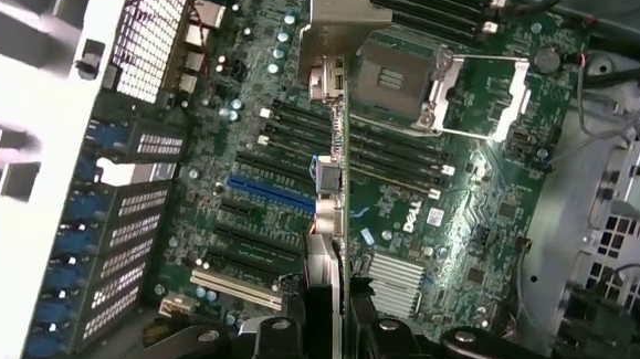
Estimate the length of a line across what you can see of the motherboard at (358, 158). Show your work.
Real size ≈ 30.4 cm
Edges: (176, 110), (535, 206)
Size in the image = √((535 - 176)² + (206 - 110)²) = 372 px
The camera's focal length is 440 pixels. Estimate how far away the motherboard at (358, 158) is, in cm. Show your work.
Distance from the camera = focal length × real size / size in the image = 440 × 30.4 / 372 = 36.0 cm
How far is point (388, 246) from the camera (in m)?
0.355
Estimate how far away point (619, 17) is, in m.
0.328
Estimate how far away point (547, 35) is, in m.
0.350
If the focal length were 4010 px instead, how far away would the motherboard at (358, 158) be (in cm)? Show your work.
Distance from the camera = focal length × real size / size in the image = 4010 × 30.4 / 372 = 327.7 cm
